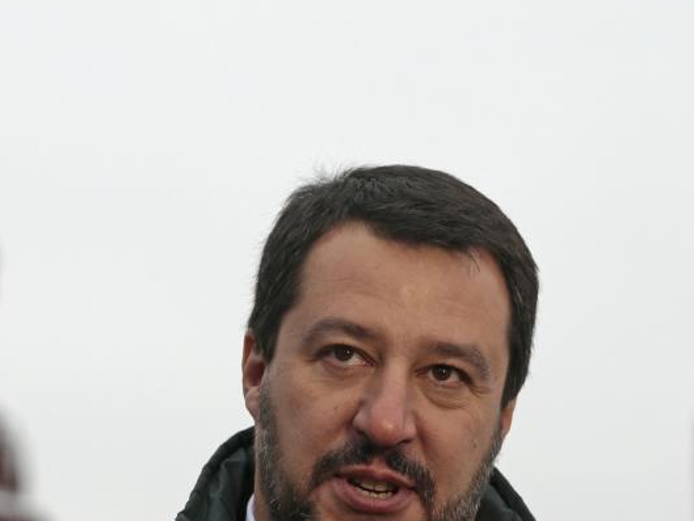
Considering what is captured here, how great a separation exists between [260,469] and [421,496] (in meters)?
0.24

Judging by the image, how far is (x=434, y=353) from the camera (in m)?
3.81

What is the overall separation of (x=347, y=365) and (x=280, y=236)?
21 cm

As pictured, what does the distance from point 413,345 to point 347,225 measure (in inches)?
7.1

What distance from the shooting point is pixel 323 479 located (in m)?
3.79

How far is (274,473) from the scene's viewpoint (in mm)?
3860

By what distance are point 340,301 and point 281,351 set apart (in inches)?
4.1

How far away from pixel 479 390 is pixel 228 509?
0.34 m

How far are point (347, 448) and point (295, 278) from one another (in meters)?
0.24

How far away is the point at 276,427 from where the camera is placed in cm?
386

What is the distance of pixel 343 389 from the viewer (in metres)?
3.79

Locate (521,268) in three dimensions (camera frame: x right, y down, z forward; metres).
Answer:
(0.20, 0.01, 3.91)

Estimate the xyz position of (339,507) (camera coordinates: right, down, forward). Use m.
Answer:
(-0.01, 0.28, 3.78)

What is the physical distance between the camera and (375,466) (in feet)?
12.3

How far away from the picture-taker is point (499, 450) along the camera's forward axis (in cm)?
394

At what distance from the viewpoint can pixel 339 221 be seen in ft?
12.8

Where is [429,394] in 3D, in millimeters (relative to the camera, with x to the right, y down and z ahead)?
(94, 152, 3808)

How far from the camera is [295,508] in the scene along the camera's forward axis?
3.81 m
